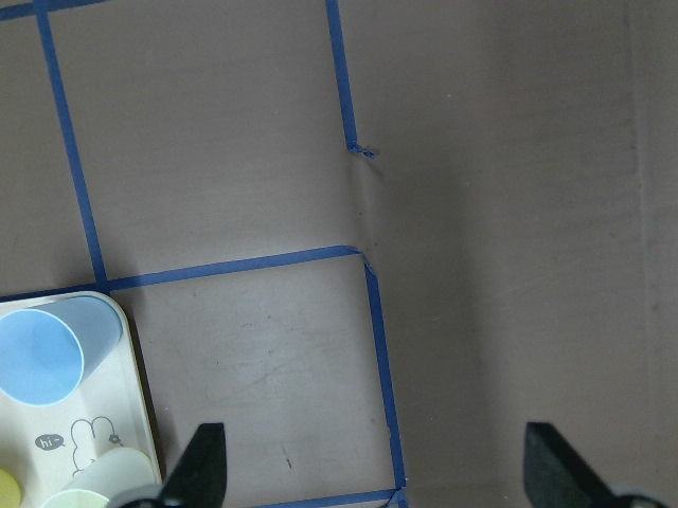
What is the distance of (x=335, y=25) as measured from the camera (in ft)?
1.330

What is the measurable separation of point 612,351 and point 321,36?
377 mm

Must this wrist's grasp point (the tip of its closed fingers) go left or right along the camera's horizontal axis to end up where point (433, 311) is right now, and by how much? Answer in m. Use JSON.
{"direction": "right", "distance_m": 0.070}

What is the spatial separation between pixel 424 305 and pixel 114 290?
280 millimetres

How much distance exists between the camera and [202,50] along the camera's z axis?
16.16 inches

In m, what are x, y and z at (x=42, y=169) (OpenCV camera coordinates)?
(-0.261, -0.075, 0.429)

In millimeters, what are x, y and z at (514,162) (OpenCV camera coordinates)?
(147, -80, 419)

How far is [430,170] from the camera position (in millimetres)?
422

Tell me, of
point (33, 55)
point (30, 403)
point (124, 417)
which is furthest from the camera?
point (124, 417)

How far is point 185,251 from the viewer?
0.438 m

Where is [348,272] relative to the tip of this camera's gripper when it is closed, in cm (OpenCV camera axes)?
(-0.7, -4.3, 27.7)

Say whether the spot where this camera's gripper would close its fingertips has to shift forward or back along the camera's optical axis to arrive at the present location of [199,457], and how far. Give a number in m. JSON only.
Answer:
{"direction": "back", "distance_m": 0.038}

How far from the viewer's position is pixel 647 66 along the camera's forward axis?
40.6cm

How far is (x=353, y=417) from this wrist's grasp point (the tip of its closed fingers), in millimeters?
312

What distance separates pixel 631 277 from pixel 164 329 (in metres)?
0.421

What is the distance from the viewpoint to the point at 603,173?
0.419 metres

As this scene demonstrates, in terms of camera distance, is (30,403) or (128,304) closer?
(30,403)

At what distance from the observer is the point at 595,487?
111 millimetres

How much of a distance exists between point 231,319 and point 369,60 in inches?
10.03

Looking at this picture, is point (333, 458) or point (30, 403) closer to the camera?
point (30, 403)

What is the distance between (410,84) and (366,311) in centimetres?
20.0

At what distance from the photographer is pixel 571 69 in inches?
16.03

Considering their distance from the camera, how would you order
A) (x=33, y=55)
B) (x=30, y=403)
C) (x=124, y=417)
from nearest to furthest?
(x=30, y=403)
(x=33, y=55)
(x=124, y=417)

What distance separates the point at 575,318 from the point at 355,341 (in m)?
0.198

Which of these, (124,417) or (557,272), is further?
(124,417)

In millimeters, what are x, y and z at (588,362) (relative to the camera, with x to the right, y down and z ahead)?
(224, 97, 445)

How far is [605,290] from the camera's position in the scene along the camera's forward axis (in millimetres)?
435
